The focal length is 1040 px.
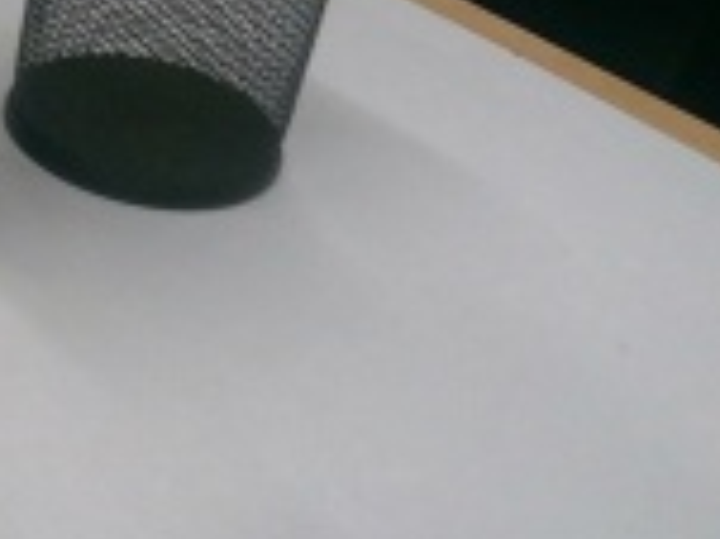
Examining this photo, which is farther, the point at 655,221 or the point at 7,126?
the point at 655,221

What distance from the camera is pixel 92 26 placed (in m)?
0.250

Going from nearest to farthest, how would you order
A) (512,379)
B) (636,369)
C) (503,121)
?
(512,379) < (636,369) < (503,121)

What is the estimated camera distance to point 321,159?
0.327 meters

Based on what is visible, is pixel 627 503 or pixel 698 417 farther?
pixel 698 417

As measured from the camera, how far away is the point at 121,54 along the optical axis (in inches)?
9.95

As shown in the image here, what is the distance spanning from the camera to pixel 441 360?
0.850ft

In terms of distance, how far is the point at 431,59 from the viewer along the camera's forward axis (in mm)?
430

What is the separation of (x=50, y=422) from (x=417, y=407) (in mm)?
84

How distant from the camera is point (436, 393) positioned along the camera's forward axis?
0.248 metres

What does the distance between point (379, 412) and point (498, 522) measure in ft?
0.116

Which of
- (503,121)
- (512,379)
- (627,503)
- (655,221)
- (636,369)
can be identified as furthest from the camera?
(503,121)

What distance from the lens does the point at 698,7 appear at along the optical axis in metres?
1.779

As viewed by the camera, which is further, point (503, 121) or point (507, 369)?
point (503, 121)

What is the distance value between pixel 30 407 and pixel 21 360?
0.014 meters

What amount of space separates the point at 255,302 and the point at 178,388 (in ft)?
0.133

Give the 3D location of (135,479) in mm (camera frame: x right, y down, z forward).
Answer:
(-43, 40, 196)

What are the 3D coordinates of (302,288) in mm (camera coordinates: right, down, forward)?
(-15, 5, 266)

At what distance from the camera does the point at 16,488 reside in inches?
7.30

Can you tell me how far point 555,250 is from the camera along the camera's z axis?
32.3cm

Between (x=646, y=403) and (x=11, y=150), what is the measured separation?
0.589 feet

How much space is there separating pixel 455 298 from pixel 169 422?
10.0 cm

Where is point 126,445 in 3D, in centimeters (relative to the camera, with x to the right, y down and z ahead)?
(-4.6, 3.5, 20.3)
